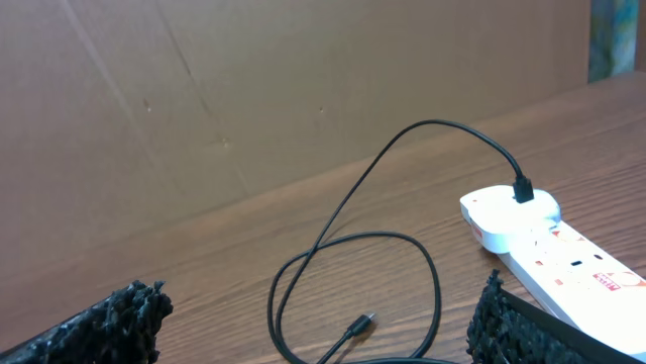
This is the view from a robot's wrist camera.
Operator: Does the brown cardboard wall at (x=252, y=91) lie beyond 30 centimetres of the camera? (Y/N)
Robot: Y
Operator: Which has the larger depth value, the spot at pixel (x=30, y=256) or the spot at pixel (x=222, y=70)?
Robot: the spot at pixel (x=30, y=256)
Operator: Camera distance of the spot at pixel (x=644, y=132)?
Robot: approximately 41.0 centimetres
